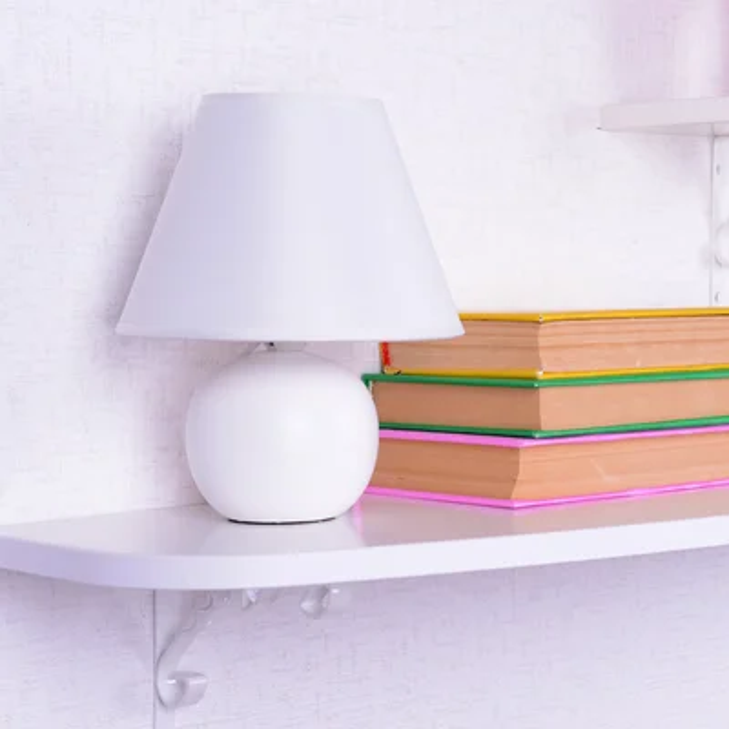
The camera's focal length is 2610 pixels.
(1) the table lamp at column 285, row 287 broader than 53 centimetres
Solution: no
